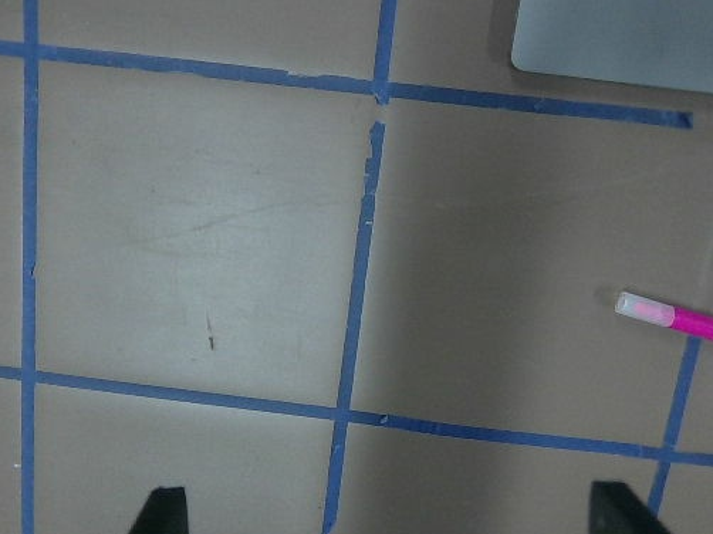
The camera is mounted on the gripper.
> From the camera's point of view, is the pen at pixel (698, 324) more than 100cm away?
no
> Depth of point (276, 199) from the viewer?
Somewhere near 45.8cm.
> Give me the direct distance from point (678, 172) to the pen at pixel (698, 324).
I'd say 10.5cm.
> At what distance from the camera does point (387, 438) appear?
Maybe 49.9cm.
> Point (567, 60) is how far from the camera?
42.3cm or so.
> Where along the depth axis is point (678, 172), counting from the camera?
About 44.4cm from the camera.
> Not the pixel distance, the real one: how far is point (330, 475) from point (114, 330)?
About 19.8cm.
